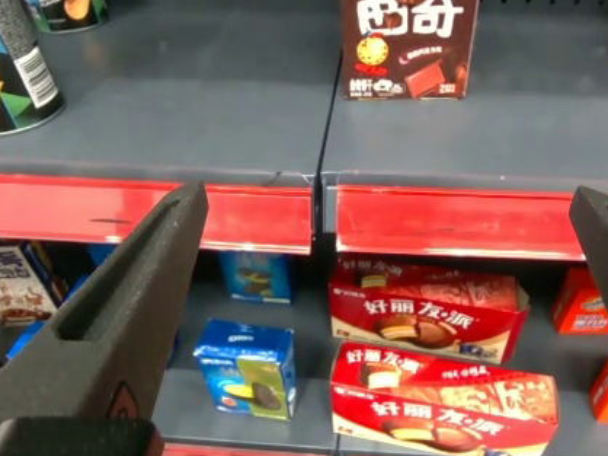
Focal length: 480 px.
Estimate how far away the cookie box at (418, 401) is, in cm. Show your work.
Physical size ≈ 22.4 cm
Opposite edges: (332, 386), (556, 426)
Size in the image = √((556 − 332)² + (426 − 386)²) = 228 px
Depth = focal length × physical size ÷ size in the image = 480 × 22.4 ÷ 228 = 47.2 cm
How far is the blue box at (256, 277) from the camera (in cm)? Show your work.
Physical size ≈ 9.3 cm
Opposite edges: (224, 277), (288, 277)
Size in the image = 288 − 224 = 64 px
Depth = focal length × physical size ÷ size in the image = 480 × 9.3 ÷ 64 = 69.8 cm
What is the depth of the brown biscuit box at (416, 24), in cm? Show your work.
Physical size ≈ 8.3 cm
Opposite edges: (344, 24), (474, 24)
Size in the image = 474 − 344 = 130 px
Depth = focal length × physical size ÷ size in the image = 480 × 8.3 ÷ 130 = 30.6 cm
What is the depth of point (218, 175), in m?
0.28
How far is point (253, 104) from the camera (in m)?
0.34
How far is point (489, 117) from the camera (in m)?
0.32
